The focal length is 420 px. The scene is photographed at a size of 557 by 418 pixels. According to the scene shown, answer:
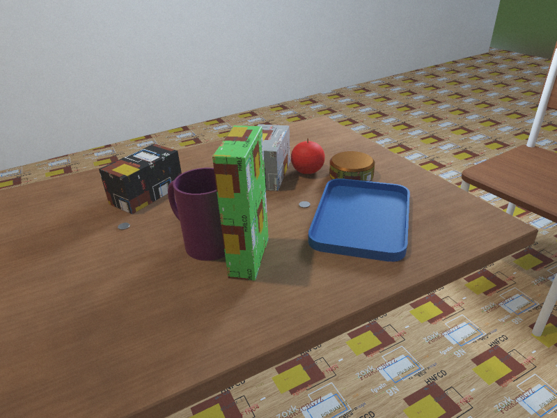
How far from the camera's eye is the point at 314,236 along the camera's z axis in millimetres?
648

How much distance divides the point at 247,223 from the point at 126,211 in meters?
0.31

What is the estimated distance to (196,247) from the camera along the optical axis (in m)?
0.60

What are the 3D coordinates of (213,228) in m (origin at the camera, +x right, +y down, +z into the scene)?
(-0.091, 0.028, 0.585)

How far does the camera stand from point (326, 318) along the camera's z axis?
511mm

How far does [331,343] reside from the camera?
56.53 inches

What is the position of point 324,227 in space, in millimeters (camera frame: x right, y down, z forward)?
(74, 29, 667)

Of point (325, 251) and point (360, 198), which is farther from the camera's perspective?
point (360, 198)

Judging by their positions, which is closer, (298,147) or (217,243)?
(217,243)

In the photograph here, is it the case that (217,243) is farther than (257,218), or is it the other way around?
(217,243)

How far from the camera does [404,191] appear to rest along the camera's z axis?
0.74 metres

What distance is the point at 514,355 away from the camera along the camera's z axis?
1368mm

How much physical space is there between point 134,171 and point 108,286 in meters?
0.21

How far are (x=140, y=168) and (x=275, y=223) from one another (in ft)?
0.82

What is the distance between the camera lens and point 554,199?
1.30 meters

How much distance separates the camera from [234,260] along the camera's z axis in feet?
1.83

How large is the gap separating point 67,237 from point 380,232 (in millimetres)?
497
